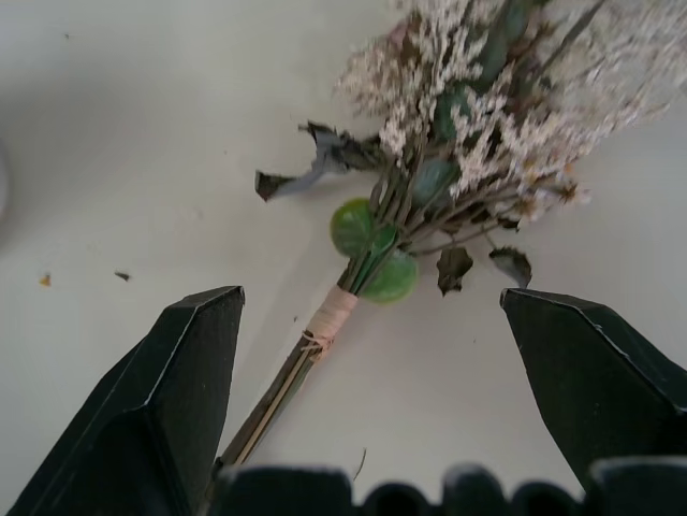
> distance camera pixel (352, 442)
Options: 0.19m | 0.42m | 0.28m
0.19m
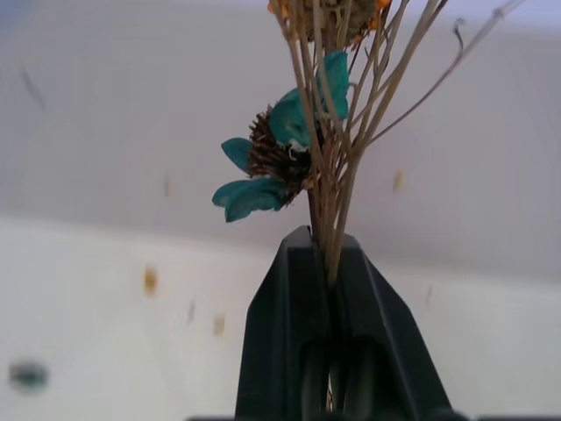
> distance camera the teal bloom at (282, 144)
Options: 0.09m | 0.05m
0.09m
